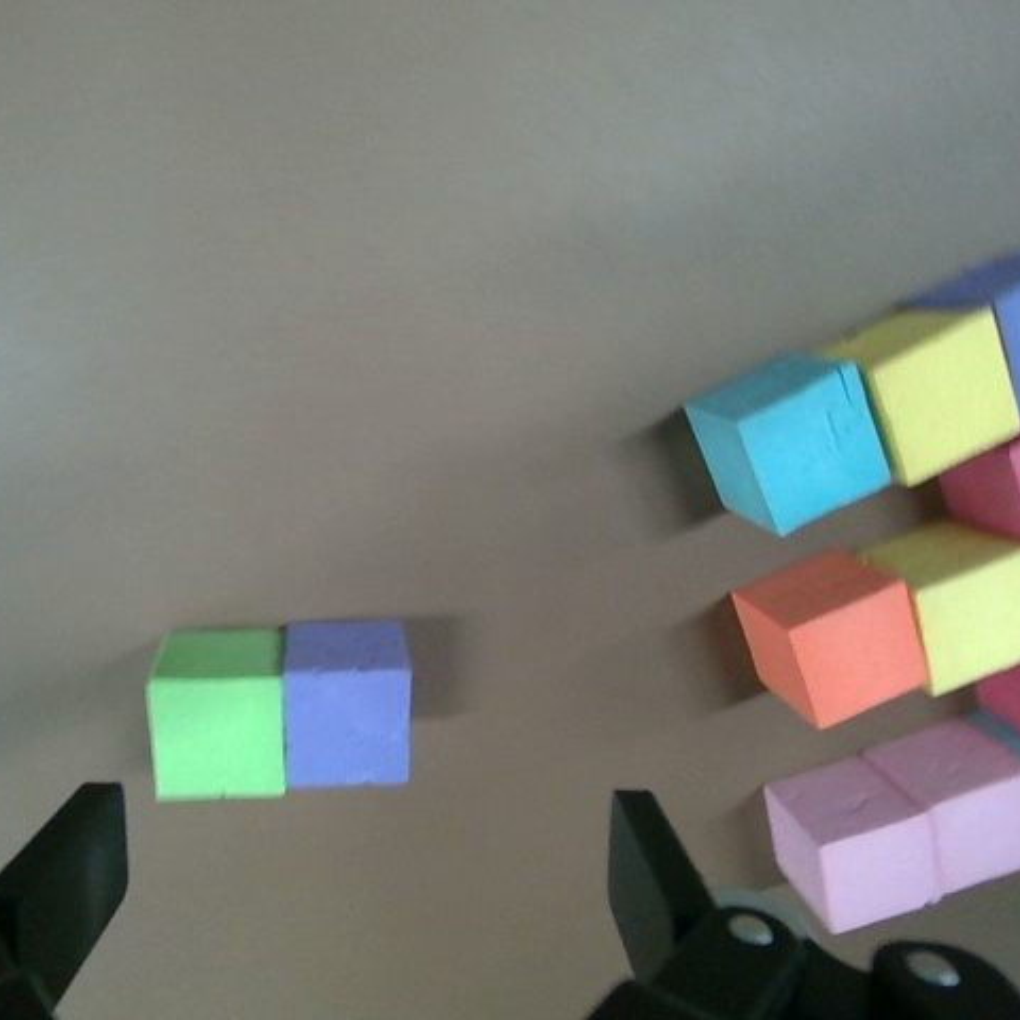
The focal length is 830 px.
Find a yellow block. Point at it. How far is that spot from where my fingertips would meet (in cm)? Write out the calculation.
Where the fingertips would meet: at (369, 830), depth: about 16.4 cm
Yellow block: at (936, 372), depth: about 36.8 cm
Forward = object depth - fingertip depth = 36.8 - 16.4 = 20.4 cm
Right of the fingertips: about 24.2 cm
Down from the fingertips: about -12.8 cm
Straight-line distance = sqrt(forward^2 + right^2 + down^2) = sqrt(20.4^2 + 24.2^2 + (-12.8)^2) = 34.1 cm
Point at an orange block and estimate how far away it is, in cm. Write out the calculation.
Pixel: (827, 625)
Edges: (756, 670), (910, 602)
Size in pixels = sqrt((910 - 756)^2 + (670 - 602)^2) = 168 px
Physical size: about 8.5 cm
Depth = focal length * physical size / size in pixels = 830 * 8.5 / 168 = 42.0 cm
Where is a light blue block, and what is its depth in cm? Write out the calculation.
Pixel: (789, 440)
Edges: (712, 478), (868, 406)
Size in pixels = sqrt((868 - 712)^2 + (478 - 406)^2) = 172 px
Physical size: about 7.8 cm
Depth = focal length * physical size / size in pixels = 830 * 7.8 / 172 = 37.6 cm
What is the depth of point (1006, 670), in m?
0.45
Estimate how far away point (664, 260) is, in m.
0.40
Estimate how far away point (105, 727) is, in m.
0.43
